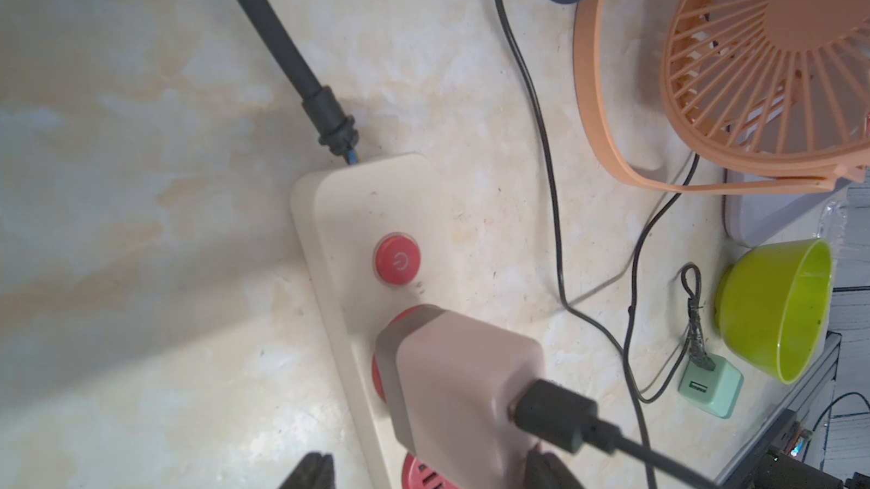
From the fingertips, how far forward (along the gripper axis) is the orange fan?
It's 107 millimeters.
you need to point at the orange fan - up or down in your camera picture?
Needs to go up.
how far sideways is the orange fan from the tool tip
Something like 160 millimeters right.
